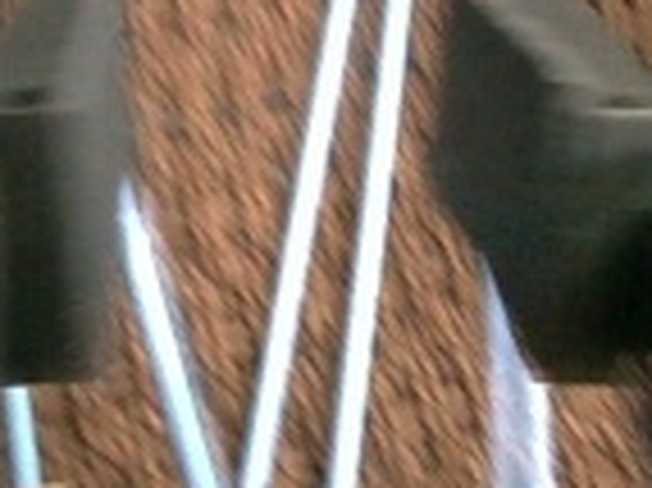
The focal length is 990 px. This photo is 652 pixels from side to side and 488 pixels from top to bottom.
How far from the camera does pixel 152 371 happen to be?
192 mm

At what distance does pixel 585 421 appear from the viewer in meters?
0.218

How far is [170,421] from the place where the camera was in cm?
19.1

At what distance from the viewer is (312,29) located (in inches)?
8.76

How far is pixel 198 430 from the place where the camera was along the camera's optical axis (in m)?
0.192

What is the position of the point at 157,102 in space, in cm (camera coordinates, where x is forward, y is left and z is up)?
(20.6, 3.6, 3.0)

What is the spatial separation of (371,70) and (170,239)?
0.062m

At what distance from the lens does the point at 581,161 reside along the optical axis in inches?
3.27

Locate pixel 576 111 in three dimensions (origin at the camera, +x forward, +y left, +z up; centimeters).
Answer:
(8.2, -2.0, 1.1)

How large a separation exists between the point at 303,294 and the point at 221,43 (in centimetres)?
5.8

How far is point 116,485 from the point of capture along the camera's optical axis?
185 millimetres

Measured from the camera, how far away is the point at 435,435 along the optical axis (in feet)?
0.677

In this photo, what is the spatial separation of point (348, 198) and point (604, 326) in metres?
0.127

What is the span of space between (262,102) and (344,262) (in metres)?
0.039

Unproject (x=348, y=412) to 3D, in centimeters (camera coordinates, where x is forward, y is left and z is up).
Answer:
(20.2, -0.4, -3.3)

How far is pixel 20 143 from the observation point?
81 mm
